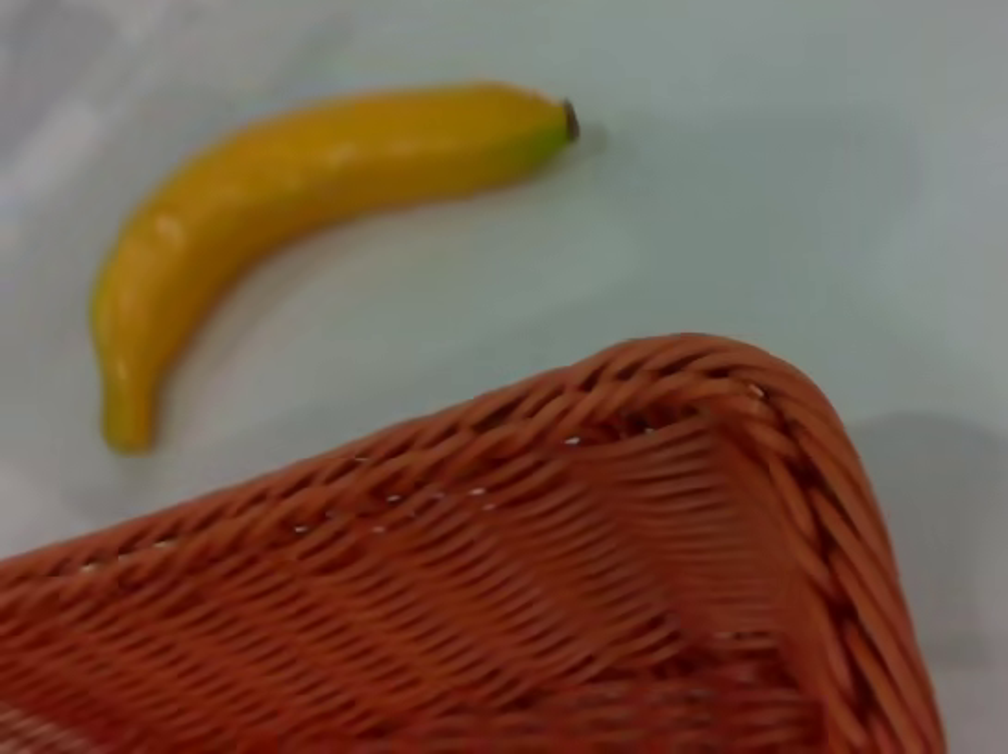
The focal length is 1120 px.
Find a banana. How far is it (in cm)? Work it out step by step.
Location: (298, 200)
Opposite edges: (96, 356), (480, 83)
Apparent size = sqrt((480 - 96)^2 + (356 - 83)^2) = 471 px
Physical size: about 14.6 cm
Depth = focal length * physical size / apparent size = 1120 * 14.6 / 471 = 34.7 cm
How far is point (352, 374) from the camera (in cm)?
35.9
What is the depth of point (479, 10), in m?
0.415
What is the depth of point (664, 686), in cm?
27.7
